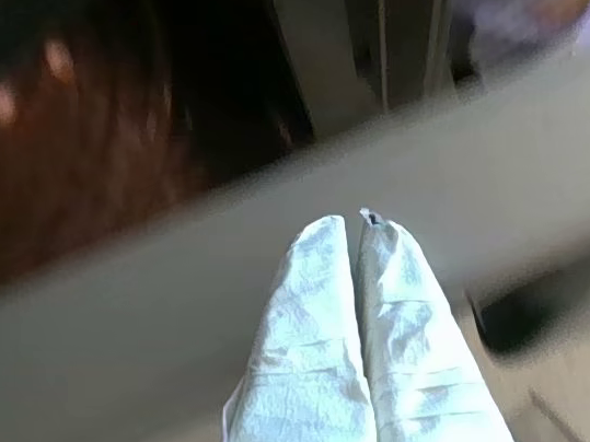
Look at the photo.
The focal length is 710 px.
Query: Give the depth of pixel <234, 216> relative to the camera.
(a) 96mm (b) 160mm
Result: (b)
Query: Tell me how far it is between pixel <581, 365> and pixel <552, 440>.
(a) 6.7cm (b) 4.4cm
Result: (b)
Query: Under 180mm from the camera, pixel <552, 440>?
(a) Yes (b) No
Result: (b)
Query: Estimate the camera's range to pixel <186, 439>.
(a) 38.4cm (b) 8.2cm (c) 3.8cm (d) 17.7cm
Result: (a)
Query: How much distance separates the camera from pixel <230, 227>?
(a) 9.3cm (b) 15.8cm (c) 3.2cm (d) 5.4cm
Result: (b)
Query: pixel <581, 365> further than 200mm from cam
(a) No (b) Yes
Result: (b)
